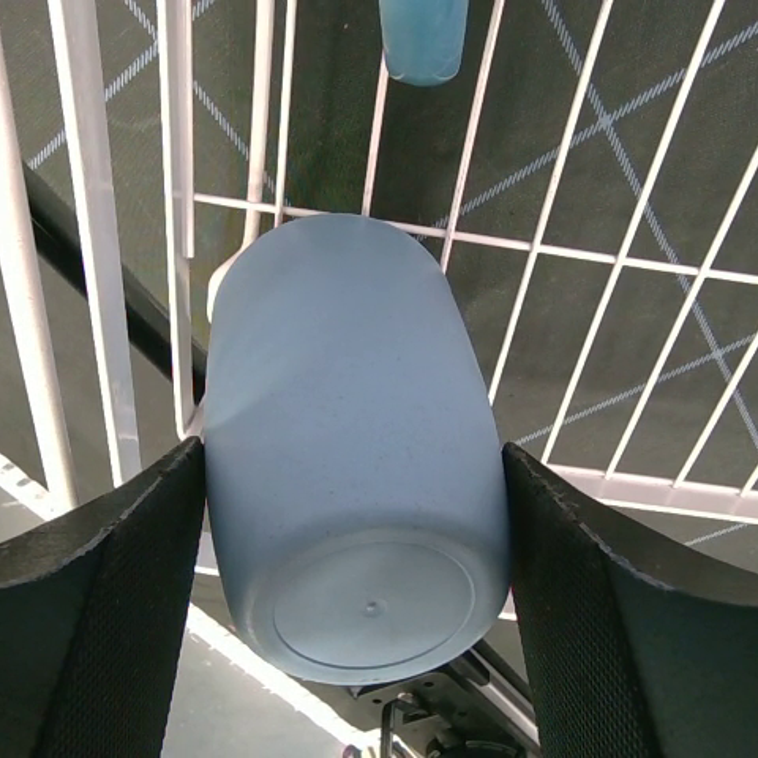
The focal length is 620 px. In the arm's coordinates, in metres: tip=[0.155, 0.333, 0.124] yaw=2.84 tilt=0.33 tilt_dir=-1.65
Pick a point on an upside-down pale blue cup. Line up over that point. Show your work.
Upside-down pale blue cup: pixel (340, 602)
Spot straight below the gripper: (353, 453)
Gap right in the picture ≈ 0.001 m
Gap up in the picture ≈ -0.006 m
Picture right, in the arm's axes = (cos(yaw), sin(yaw)) = (cos(2.84), sin(2.84)) = (-0.955, 0.297)
Picture up, in the arm's axes = (-sin(yaw), cos(yaw)) = (-0.297, -0.955)
Move = gap right * picture right + gap up * picture up = 0.001 * (-0.955, 0.297) + (-0.006) * (-0.297, -0.955) = (0.001, 0.006) m
Target = tip + move = (0.155, 0.333) + (0.001, 0.006) = (0.156, 0.339) m
Distance to move = sqrt(0.001^2 + 0.006^2) = 0.006 m
Lined up before moving (within 0.02 m)? 0.006 < 0.02, so yes
